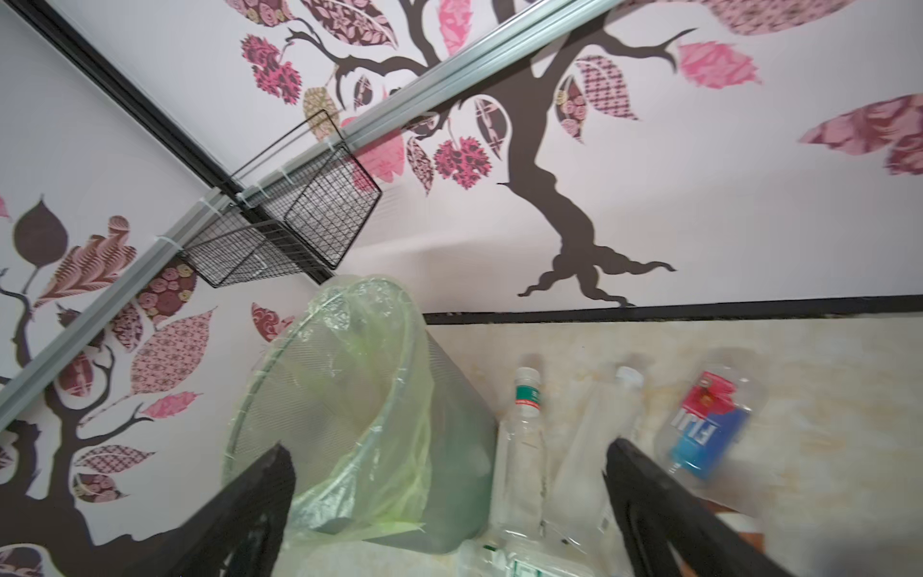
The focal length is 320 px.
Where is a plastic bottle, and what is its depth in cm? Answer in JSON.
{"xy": [517, 497], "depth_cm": 39.3}
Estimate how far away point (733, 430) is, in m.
0.340
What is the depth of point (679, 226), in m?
0.431
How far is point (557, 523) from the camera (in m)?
0.358
